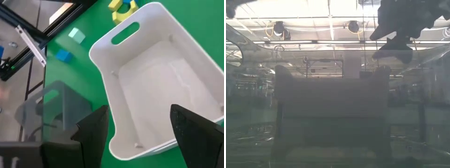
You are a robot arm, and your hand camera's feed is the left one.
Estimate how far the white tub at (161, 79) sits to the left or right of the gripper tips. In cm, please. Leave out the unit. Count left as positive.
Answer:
-5
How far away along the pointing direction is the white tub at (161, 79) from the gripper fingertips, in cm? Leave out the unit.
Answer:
14
